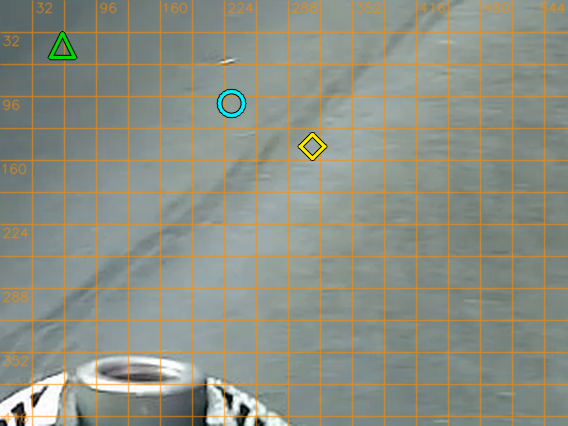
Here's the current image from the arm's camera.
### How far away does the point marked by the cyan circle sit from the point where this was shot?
around 363 millimetres

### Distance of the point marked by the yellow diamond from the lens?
around 338 millimetres

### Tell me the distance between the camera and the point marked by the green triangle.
around 408 millimetres

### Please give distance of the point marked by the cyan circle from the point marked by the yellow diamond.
around 46 millimetres

